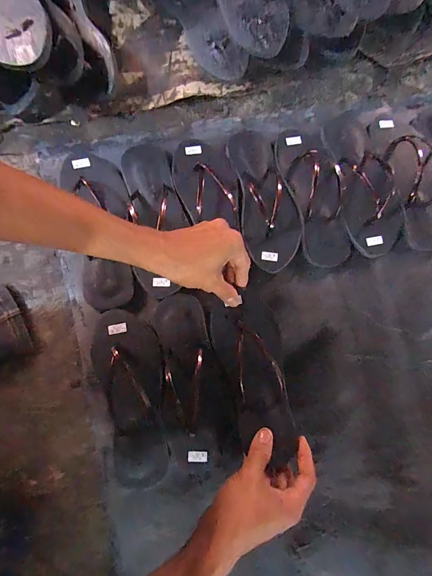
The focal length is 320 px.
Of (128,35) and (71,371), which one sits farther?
(128,35)

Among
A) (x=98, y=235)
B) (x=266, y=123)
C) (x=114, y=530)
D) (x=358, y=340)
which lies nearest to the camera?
(x=98, y=235)

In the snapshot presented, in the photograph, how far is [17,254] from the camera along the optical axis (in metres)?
0.47

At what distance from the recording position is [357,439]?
430mm

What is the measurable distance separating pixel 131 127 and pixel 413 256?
482mm

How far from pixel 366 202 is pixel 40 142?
1.670 ft

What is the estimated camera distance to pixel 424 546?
39.5 centimetres

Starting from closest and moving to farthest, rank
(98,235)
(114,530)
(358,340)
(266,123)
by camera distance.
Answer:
(98,235), (114,530), (358,340), (266,123)

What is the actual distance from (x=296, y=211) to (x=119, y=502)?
463 millimetres

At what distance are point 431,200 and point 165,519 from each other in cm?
59.4

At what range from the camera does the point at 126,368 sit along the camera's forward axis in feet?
1.45

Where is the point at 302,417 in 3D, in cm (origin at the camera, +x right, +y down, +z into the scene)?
(11.3, 16.9, 41.7)

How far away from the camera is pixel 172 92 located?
50.8 centimetres

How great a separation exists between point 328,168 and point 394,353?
29.4 centimetres

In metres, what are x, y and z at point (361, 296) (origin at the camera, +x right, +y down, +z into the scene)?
(0.220, 0.013, 0.481)

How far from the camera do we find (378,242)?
0.48m

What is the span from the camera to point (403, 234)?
0.49m

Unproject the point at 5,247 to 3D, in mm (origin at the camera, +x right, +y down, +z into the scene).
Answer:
(-307, -59, 465)

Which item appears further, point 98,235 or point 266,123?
point 266,123

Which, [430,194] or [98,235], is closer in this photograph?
[98,235]

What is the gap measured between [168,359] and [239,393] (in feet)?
0.35

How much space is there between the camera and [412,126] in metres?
0.53

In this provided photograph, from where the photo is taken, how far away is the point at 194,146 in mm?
490
